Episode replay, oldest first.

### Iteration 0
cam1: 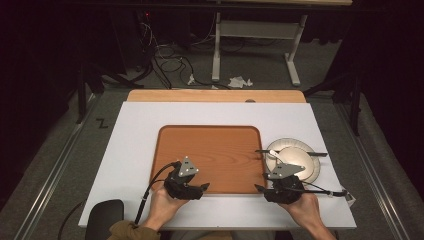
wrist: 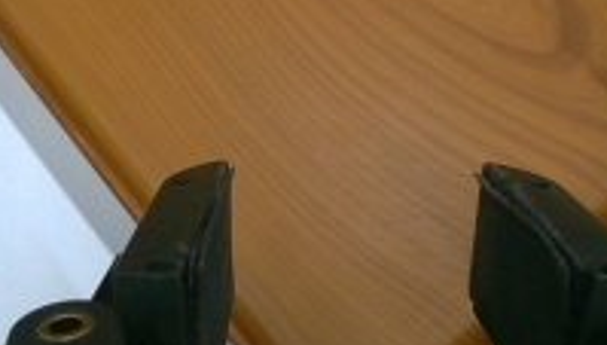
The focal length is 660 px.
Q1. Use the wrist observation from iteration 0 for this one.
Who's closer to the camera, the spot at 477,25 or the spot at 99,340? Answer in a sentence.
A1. Of the spot at 477,25 and the spot at 99,340, nearest the camera position is the spot at 99,340.


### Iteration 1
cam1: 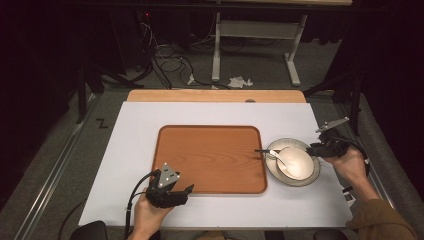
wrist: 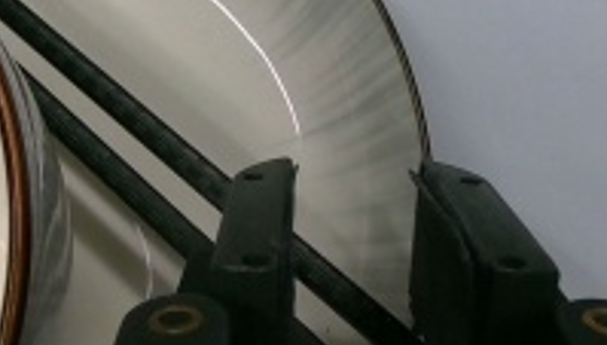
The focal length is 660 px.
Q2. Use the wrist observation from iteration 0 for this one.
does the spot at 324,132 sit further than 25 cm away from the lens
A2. no

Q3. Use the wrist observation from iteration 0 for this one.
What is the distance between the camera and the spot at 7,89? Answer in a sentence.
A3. The camera sees the spot at 7,89 at a depth of 17.4 cm.

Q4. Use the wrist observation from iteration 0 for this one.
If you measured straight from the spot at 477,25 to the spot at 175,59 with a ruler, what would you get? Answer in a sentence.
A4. Measured in 3D, the distance from the spot at 477,25 to the spot at 175,59 is 8.6 cm.

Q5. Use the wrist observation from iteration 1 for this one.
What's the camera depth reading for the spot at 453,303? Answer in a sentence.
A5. The camera sees the spot at 453,303 at a depth of 8.3 cm.

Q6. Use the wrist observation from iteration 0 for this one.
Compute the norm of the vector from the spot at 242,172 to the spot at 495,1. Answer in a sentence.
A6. The real-world distance between the spot at 242,172 and the spot at 495,1 is approximately 9.3 cm.

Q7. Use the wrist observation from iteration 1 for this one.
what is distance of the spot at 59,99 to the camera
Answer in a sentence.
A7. The range from the camera to the spot at 59,99 is 14.2 cm.

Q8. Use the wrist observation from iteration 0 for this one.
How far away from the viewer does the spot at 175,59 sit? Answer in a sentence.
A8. From the look of it, the spot at 175,59 is 18.0 cm from the camera.

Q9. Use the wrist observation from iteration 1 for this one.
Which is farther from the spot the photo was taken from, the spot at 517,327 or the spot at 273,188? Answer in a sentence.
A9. Given the spot at 517,327 and the spot at 273,188, the farther one from the lens is the spot at 273,188.

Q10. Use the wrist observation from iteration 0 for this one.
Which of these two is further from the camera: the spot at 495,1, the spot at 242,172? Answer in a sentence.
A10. Looking at the spot at 495,1 and the spot at 242,172, the one further back is the spot at 495,1.

